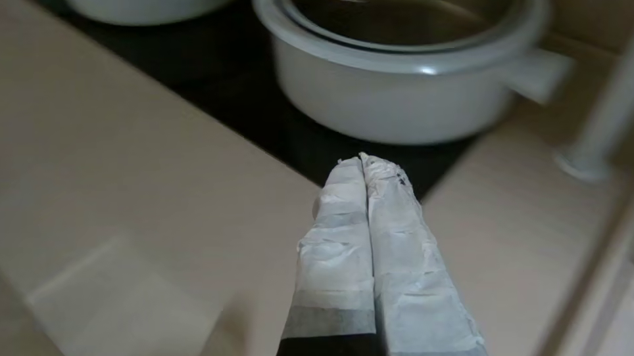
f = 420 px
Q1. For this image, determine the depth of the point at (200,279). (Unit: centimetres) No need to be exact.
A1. 35 cm.

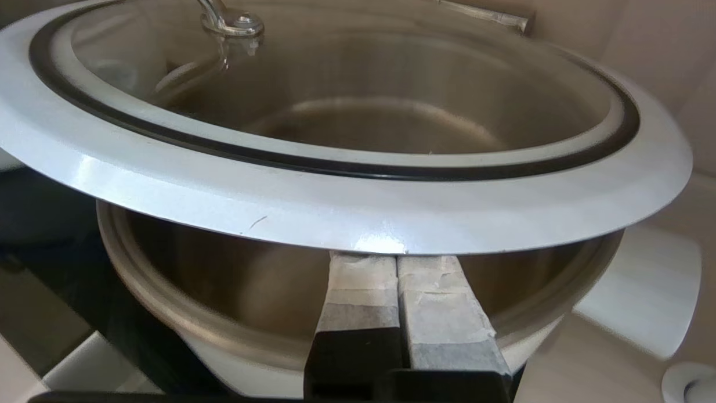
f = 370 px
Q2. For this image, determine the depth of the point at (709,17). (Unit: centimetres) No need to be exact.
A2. 28 cm.

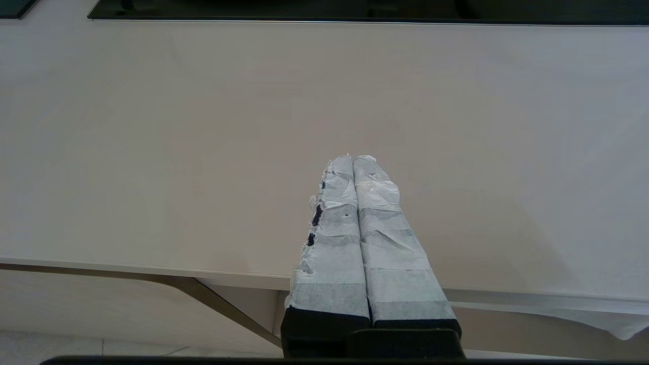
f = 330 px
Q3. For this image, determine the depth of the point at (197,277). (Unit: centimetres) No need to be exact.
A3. 23 cm.

